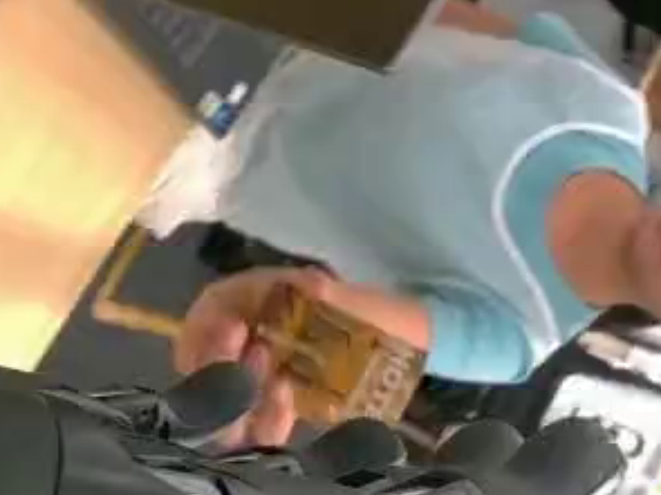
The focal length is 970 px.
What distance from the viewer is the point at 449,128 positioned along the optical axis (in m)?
0.99

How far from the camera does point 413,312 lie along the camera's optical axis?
92.0cm

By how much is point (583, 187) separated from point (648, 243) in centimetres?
10.0

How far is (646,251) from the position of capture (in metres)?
0.89

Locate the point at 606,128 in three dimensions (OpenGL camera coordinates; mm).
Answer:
(287, 124, -991)

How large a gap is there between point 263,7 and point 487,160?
1.889 ft

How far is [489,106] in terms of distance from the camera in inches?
39.02

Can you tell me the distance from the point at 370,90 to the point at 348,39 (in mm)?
641

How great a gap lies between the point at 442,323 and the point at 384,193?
0.17 meters

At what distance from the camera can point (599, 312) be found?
975 millimetres

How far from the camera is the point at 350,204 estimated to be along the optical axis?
1038 mm

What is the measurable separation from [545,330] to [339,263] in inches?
9.61

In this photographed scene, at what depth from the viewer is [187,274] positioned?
2.61 metres

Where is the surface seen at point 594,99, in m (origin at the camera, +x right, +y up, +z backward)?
(0.277, 0.155, -0.995)

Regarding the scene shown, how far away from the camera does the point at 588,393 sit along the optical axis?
7.092ft

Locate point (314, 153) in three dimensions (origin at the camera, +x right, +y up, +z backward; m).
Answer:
(-0.016, 0.104, -1.056)

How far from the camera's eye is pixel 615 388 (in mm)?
2138
